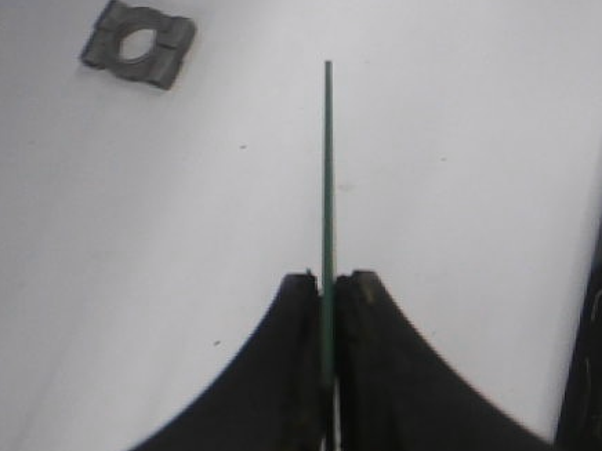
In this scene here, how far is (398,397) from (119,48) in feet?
1.009

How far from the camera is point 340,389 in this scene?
0.377 feet

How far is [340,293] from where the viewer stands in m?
0.108

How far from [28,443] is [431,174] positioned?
0.677 feet

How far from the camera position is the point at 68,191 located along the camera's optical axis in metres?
0.331

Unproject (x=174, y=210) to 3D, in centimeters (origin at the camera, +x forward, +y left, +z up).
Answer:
(31.9, 5.9, 0.7)

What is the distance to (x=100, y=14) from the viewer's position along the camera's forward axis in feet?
1.171

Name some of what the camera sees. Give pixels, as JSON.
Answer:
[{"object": "board", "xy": [326, 167]}]

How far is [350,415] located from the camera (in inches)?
4.10

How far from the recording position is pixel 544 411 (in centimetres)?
26.7

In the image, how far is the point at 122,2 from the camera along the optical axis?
0.349m

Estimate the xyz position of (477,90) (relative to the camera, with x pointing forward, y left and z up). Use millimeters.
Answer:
(308, -81, 62)

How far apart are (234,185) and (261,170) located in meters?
0.015

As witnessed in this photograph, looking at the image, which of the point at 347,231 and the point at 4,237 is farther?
the point at 4,237

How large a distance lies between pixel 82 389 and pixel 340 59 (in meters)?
0.189

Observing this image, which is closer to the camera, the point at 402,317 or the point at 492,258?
the point at 402,317

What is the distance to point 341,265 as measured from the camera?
0.298 meters

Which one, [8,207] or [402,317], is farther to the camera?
[8,207]
